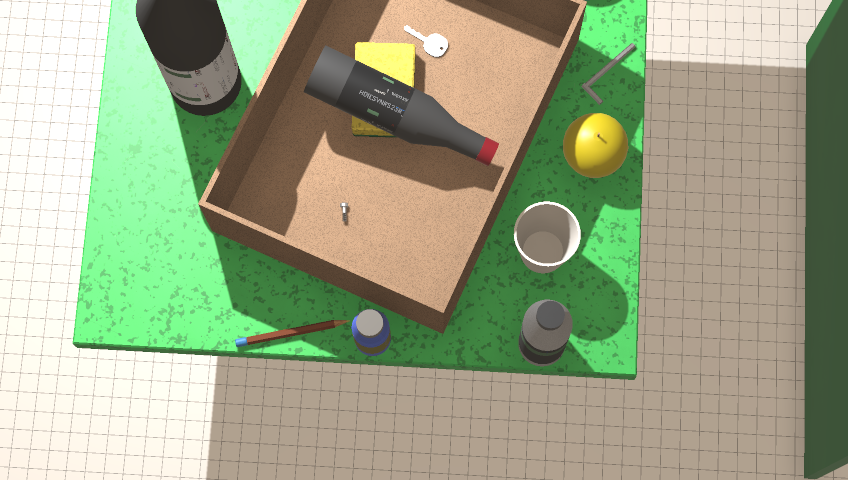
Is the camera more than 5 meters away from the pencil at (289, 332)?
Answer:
No
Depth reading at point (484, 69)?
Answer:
Close to 2.04 meters.
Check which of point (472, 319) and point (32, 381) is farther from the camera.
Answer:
Looks like point (32, 381).
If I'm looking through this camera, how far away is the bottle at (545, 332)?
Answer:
Around 1.81 meters.
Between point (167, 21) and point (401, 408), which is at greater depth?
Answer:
point (401, 408)
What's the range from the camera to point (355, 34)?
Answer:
Its depth is about 2.05 meters.
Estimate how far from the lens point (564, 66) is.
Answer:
Close to 2.01 meters.
